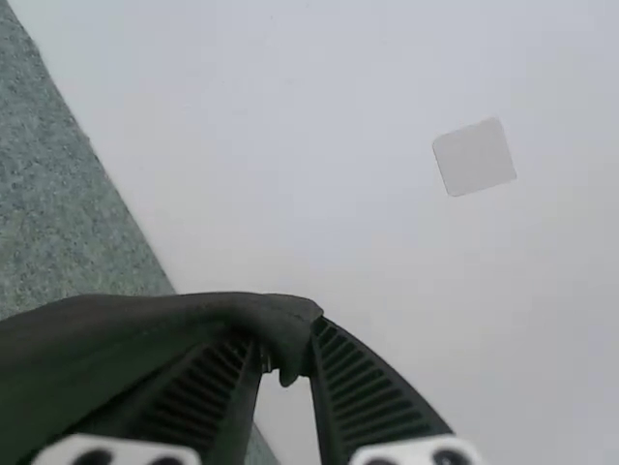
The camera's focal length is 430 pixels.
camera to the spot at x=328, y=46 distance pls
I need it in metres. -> 0.375 metres
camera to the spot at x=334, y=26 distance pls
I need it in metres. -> 0.370 metres
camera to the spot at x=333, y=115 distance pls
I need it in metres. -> 0.388 metres
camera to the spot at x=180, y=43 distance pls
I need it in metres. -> 0.410 metres
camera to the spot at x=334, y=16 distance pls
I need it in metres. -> 0.369 metres
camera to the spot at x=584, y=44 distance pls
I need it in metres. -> 0.322 metres
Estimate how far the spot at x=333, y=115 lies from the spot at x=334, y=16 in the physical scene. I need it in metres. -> 0.080 metres
